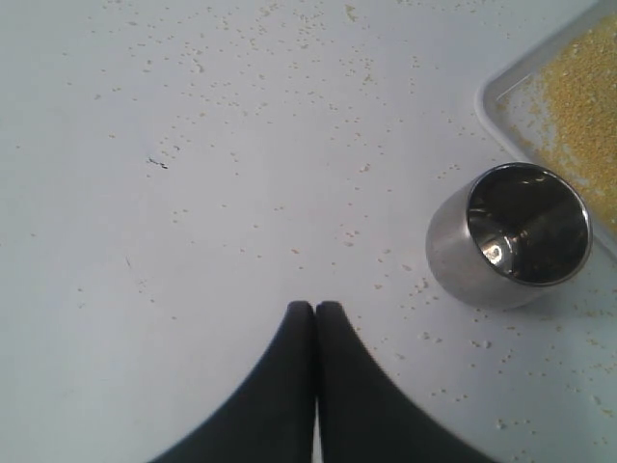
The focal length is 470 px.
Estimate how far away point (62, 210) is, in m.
0.315
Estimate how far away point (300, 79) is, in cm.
36.8
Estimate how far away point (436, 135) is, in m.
0.359
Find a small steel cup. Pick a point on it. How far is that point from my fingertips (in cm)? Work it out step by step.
Where the fingertips would meet: at (313, 336), depth ≈ 12.0 cm
Small steel cup: at (508, 236), depth ≈ 31.2 cm
Forward = object depth - fingertip depth = 31.2 - 12.0 = 19.2 cm
Right of the fingertips ≈ 13.0 cm
Down from the fingertips ≈ -1.4 cm
Straight-line distance = √(forward² + right² + down²) = √(19.2² + 13.0² + (-1.4)²) = 23.2 cm
